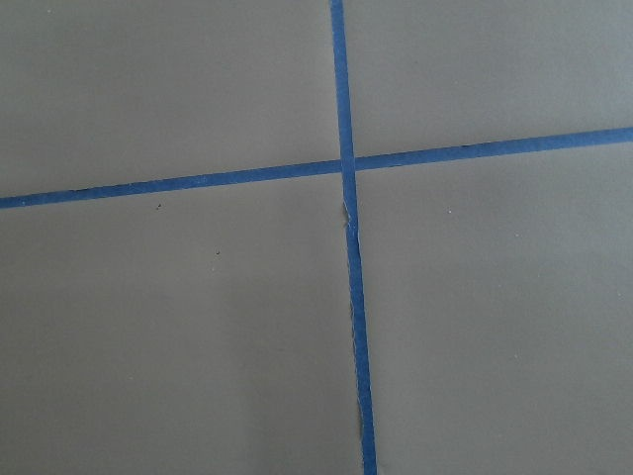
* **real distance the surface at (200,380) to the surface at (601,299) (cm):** 30
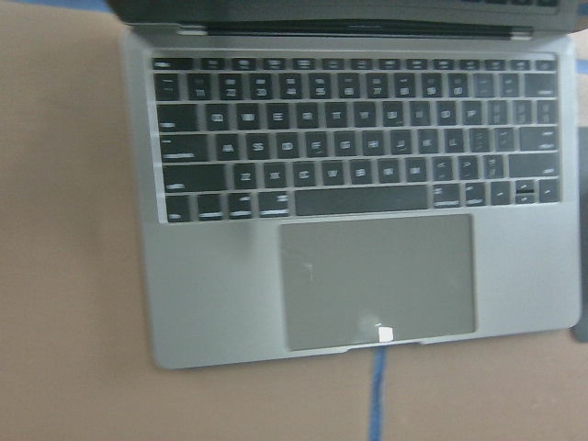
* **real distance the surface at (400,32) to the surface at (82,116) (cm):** 21
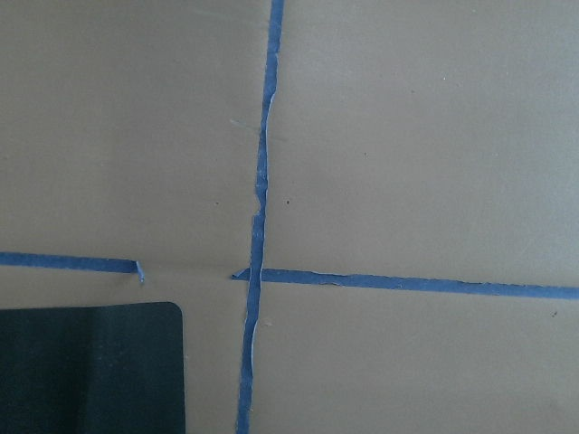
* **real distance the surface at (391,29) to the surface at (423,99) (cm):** 6
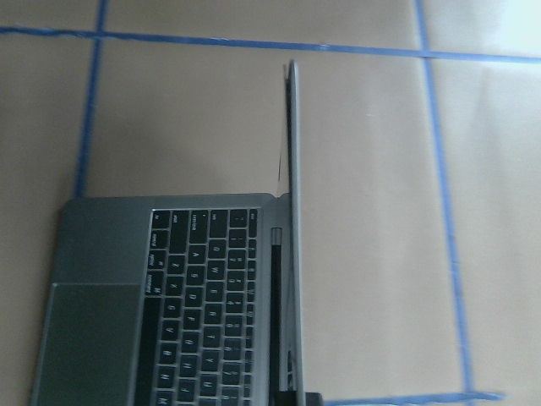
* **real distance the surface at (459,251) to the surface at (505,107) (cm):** 21
